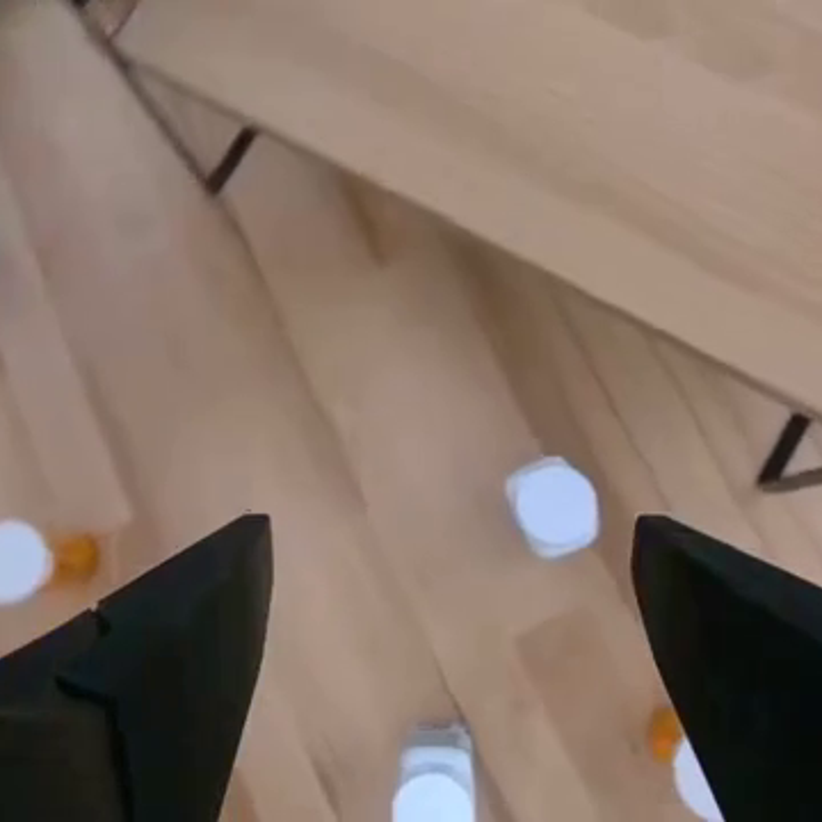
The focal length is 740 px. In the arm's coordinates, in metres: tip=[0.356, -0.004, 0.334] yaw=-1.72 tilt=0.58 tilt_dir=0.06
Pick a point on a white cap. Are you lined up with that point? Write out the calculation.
White cap: at (10, 555)
Going straight down, the gripper lands at: (486, 563)
Gap right in the picture ≈ -0.258 m
Gap up in the picture ≈ 0.003 m
Picture right, in the arm's axes = (cos(yaw), sin(yaw)) = (cos(-1.72), sin(-1.72)) = (-0.149, -0.989)
Picture up, in the arm's axes = (-sin(yaw), cos(yaw)) = (0.989, -0.149)
Move = gap right × picture right + gap up × picture up = -0.258 × (-0.149, -0.989) + 0.003 × (0.989, -0.149) = (0.041, 0.255) m
Target = tip + move = (0.356, -0.004) + (0.041, 0.255) = (0.397, 0.251) m
Length of the move = √(0.041² + 0.255²) = 0.258 m
Lined up (within 0.02 m)? 0.258 ≥ 0.02, so no
